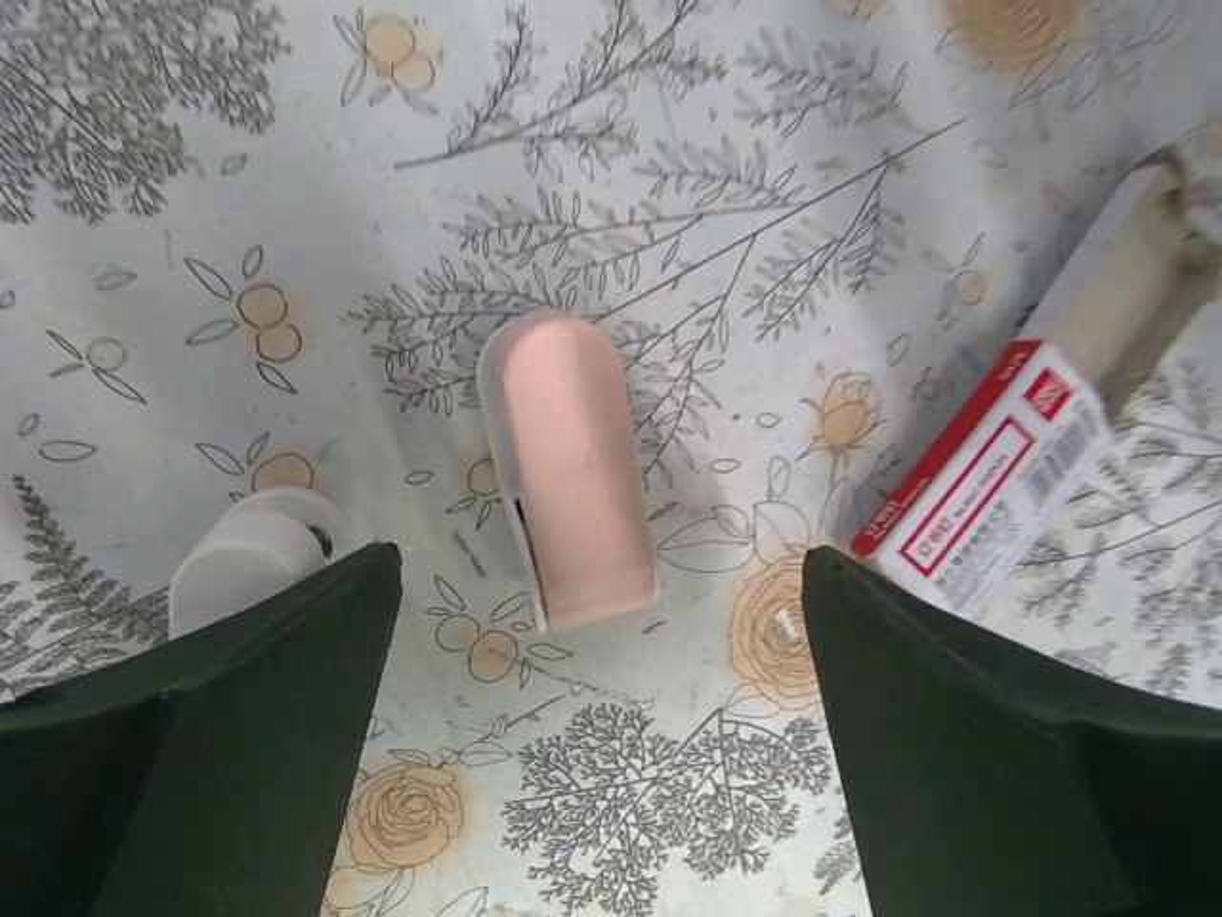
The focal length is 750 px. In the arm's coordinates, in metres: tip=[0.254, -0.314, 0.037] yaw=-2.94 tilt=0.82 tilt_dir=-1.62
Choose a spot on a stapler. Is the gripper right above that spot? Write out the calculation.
Stapler: pixel (566, 472)
Spot straight below the gripper: (596, 561)
Error right in the picture ≈ -0.008 m
Error up in the picture ≈ 0.019 m
Picture right, in the arm's axes = (cos(yaw), sin(yaw)) = (cos(-2.94), sin(-2.94)) = (-0.980, -0.200)
Picture up, in the arm's axes = (-sin(yaw), cos(yaw)) = (0.200, -0.980)
Move = error right · picture right + error up · picture up = -0.008 · (-0.980, -0.200) + 0.019 · (0.200, -0.980) = (0.012, -0.017) m
New position = tip + move = (0.254, -0.314) + (0.012, -0.017) = (0.266, -0.331) m
Distance to move = √(0.012² + (-0.017)²) = 0.021 m
Lined up (within 0.02 m)? 0.021 ≥ 0.02, so no
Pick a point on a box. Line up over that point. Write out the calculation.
Box: pixel (984, 478)
Spot straight below the gripper: (596, 561)
Error right in the picture ≈ 0.096 m
Error up in the picture ≈ 0.014 m
Picture right, in the arm's axes = (cos(yaw), sin(yaw)) = (cos(-2.94), sin(-2.94)) = (-0.980, -0.200)
Picture up, in the arm's axes = (-sin(yaw), cos(yaw)) = (0.200, -0.980)
Move = error right · picture right + error up · picture up = 0.096 · (-0.980, -0.200) + 0.014 · (0.200, -0.980) = (-0.091, -0.033) m
New position = tip + move = (0.254, -0.314) + (-0.091, -0.033) = (0.163, -0.347) m
Distance to move = √((-0.091)² + (-0.033)²) = 0.097 m
Lined up already (within 0.02 m)? 0.097 ≥ 0.02, so no
